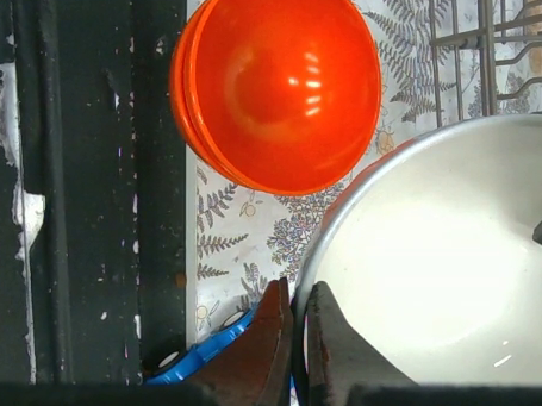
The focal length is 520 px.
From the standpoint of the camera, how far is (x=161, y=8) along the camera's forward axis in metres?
0.306

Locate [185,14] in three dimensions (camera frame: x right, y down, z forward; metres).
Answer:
(-0.050, -0.111, 0.314)

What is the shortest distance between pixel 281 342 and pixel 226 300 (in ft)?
0.830

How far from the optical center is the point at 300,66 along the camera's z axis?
0.947ft

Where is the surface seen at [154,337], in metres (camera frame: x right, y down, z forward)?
(-0.071, 0.083, 0.318)

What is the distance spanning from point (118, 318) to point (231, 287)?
75 millimetres

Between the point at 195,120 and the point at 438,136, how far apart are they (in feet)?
0.451

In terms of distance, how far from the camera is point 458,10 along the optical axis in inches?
16.82

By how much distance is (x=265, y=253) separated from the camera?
0.353 metres

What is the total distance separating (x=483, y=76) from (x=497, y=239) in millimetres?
308

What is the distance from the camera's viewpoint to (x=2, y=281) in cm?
27.2

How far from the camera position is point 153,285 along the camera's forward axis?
0.315 meters

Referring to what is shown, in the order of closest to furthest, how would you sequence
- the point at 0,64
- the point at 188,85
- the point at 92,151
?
the point at 188,85 < the point at 0,64 < the point at 92,151

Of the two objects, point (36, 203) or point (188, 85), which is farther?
point (36, 203)

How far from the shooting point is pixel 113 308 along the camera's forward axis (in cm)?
30.3

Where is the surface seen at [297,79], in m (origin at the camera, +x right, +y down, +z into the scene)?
(0.015, -0.069, 0.291)

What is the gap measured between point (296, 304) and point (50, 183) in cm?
20.4

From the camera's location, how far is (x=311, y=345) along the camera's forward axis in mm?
95

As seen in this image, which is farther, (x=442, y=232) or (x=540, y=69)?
(x=540, y=69)

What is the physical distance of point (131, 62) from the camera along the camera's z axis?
0.298 metres

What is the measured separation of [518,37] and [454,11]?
82 mm

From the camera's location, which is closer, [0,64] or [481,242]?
[481,242]

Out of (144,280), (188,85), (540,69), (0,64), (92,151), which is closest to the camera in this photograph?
(188,85)
